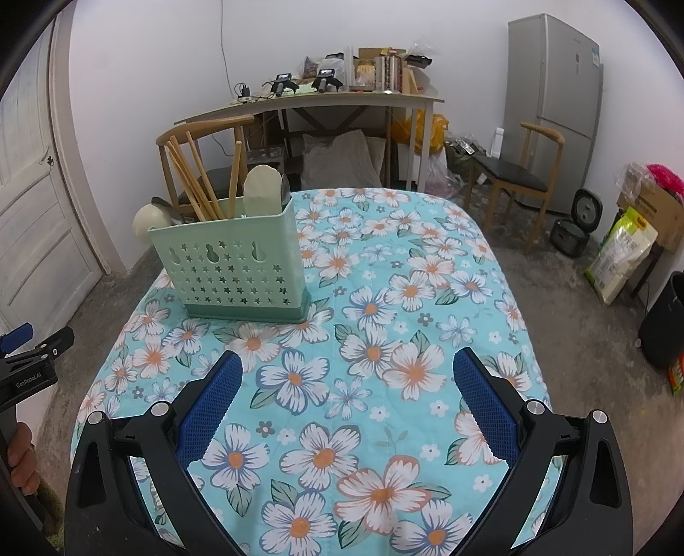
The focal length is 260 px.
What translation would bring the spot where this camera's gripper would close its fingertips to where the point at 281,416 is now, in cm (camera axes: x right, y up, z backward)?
(-6.7, -9.3, -9.4)

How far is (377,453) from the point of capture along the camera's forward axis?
19.3cm

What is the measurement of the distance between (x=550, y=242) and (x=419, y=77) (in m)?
1.622

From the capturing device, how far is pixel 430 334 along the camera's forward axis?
287 millimetres

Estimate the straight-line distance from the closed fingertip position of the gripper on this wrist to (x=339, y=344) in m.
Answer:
0.161

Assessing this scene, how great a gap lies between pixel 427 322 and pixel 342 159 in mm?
1387

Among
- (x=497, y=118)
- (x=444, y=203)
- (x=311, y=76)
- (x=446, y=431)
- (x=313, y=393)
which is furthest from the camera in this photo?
(x=497, y=118)

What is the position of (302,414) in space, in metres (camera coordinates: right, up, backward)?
(-0.046, -0.127, -0.226)

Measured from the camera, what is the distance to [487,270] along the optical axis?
1.205 feet

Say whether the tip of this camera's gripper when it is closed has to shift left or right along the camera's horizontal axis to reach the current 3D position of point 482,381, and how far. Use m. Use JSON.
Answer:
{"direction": "right", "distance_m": 0.046}

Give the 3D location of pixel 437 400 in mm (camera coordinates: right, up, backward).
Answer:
(86, -117, -229)

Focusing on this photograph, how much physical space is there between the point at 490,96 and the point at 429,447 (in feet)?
8.227

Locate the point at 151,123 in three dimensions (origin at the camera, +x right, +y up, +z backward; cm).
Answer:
(-130.6, 103.7, -111.6)

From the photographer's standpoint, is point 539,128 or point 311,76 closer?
point 539,128

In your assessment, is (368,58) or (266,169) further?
(368,58)

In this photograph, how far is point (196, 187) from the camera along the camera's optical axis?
264 mm

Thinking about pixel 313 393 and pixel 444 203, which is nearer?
pixel 313 393

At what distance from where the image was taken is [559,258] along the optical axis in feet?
3.968

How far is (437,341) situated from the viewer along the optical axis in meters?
0.280

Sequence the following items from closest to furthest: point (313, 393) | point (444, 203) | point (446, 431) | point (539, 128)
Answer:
1. point (446, 431)
2. point (313, 393)
3. point (444, 203)
4. point (539, 128)

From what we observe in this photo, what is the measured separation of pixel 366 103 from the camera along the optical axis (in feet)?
2.756

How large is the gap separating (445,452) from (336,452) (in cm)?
9.8

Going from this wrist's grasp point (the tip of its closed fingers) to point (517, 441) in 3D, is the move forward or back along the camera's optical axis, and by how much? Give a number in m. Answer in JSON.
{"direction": "back", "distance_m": 0.076}

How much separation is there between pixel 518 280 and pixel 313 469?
1.245 metres

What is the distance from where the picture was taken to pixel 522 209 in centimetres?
165.6

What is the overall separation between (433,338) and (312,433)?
0.165 metres

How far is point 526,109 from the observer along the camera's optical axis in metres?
1.308
